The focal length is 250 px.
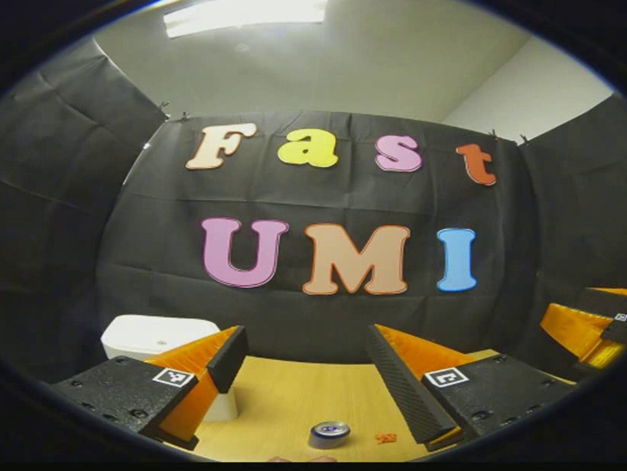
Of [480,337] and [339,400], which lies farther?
[480,337]

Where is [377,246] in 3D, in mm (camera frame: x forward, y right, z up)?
(735, 200, -41)

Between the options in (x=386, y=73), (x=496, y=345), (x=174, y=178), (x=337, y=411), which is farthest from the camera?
(x=386, y=73)

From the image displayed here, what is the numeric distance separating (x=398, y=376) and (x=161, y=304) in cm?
88.7

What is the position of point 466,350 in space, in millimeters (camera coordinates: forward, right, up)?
(609, 521, -446)

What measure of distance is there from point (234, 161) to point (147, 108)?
24.32 inches

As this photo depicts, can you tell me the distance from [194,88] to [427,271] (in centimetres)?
289.3

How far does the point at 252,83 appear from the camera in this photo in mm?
1996

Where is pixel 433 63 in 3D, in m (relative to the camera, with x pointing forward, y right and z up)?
(1.525, 1.165, 1.864)

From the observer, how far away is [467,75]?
1.505 meters

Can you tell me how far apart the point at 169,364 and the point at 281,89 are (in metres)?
2.694

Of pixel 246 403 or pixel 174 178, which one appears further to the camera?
pixel 174 178

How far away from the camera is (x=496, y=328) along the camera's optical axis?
0.596 m

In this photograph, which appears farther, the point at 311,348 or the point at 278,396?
the point at 311,348

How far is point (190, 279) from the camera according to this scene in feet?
2.464

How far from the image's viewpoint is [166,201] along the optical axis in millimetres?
812

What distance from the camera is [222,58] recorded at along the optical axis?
5.402ft

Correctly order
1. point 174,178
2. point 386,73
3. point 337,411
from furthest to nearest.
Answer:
point 386,73
point 174,178
point 337,411

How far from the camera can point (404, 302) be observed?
704 millimetres

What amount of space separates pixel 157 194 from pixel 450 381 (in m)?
1.039

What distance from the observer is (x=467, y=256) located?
0.661m

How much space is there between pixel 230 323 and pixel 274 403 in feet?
1.166

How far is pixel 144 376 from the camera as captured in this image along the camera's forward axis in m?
0.061
